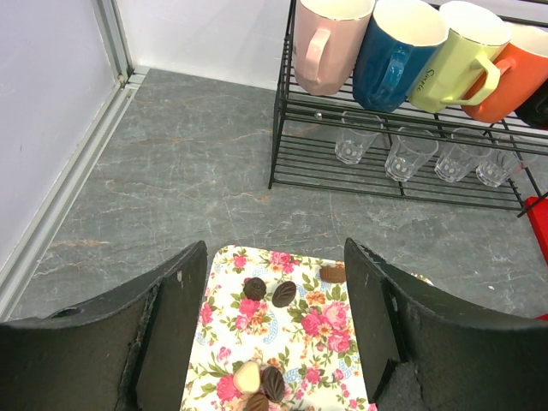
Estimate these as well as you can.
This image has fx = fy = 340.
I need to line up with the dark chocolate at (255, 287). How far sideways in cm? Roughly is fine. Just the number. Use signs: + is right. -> -3
